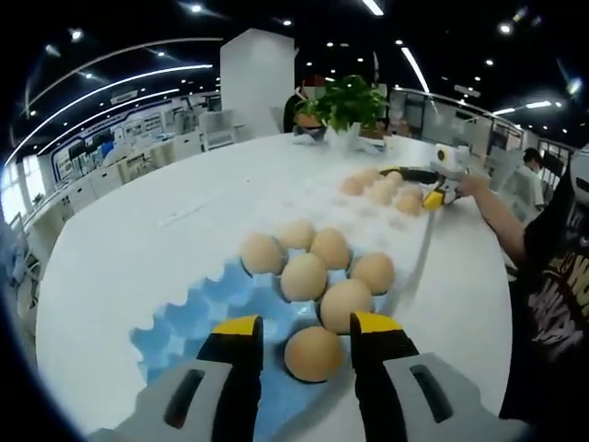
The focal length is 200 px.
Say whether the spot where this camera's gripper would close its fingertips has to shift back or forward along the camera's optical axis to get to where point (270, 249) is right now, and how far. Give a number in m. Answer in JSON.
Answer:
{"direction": "forward", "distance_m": 0.066}

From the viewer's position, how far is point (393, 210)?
28.9cm

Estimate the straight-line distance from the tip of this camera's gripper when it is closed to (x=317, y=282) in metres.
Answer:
0.034

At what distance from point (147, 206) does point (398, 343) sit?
0.558 m

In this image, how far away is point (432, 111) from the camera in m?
3.887

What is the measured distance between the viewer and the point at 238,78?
8.679ft

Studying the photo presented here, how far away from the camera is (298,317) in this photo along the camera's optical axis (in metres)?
0.136

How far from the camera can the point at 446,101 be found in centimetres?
349.6

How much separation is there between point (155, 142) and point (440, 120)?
6.522 metres

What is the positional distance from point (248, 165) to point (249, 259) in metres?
0.504

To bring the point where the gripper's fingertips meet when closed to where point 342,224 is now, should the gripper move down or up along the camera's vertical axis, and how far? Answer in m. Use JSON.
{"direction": "up", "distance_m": 0.050}

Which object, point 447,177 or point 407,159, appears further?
point 407,159

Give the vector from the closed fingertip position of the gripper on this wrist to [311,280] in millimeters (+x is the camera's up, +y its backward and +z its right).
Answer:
(5, -29, 10)

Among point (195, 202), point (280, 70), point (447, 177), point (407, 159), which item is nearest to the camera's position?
point (447, 177)

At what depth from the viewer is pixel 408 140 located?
1.318m

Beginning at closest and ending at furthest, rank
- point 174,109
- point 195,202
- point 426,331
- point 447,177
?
point 426,331 → point 447,177 → point 195,202 → point 174,109

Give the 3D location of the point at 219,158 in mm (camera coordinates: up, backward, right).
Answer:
(270, -726, -343)

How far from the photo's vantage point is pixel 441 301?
175 mm

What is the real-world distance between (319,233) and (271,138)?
1.063 meters

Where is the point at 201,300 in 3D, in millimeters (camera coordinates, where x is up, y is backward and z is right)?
(-72, -156, -95)

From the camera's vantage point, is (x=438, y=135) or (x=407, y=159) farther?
(x=438, y=135)

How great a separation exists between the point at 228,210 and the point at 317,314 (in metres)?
0.282

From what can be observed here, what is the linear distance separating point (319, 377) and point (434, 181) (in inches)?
17.16

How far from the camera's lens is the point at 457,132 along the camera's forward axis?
144.07 inches

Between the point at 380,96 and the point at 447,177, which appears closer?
the point at 447,177

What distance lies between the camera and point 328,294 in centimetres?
14.6

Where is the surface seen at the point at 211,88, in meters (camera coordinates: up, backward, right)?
(3.507, -3.751, -2.360)
